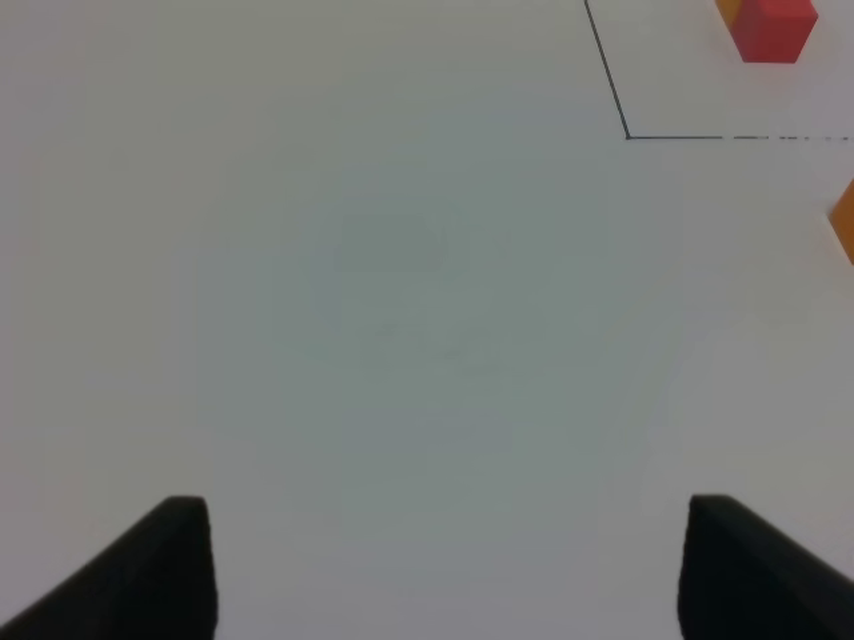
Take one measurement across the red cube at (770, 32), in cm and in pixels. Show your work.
Physical span ≈ 5.7 cm
Opposite edges: (731, 32), (810, 32)
Span in pixels = 810 - 731 = 79 px
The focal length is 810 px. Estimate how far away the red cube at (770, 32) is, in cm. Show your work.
Distance from the camera = focal length · physical span / span in pixels = 810 · 5.7 / 79 = 58.4 cm
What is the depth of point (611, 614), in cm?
10.8
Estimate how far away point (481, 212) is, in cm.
48.7
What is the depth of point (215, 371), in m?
0.400
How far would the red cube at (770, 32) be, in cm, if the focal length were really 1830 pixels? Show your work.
Distance from the camera = focal length · physical span / span in pixels = 1830 · 5.7 / 79 = 132.0 cm
